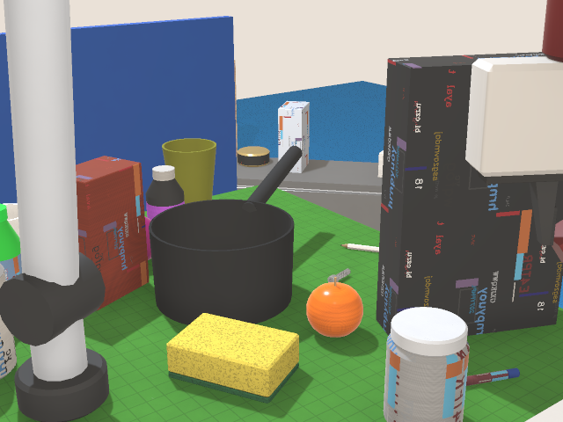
Prompt: Is the point at 360,390 farther from the camera than the box at pixel 113,223, or is it the other way around?
Response: Of the pair the point at 360,390 and the box at pixel 113,223, the one farther out is the box at pixel 113,223.

Prompt: Report the point-to-point distance between the pot at pixel 225,272 and the box at pixel 113,223.
Response: Measured in 3D, the distance from the pot at pixel 225,272 to the box at pixel 113,223 is 15.7 cm.

Prompt: What depth does the camera see the point at 58,81 at?
Response: Seen from the camera, the point at 58,81 lies at a depth of 59.7 cm.

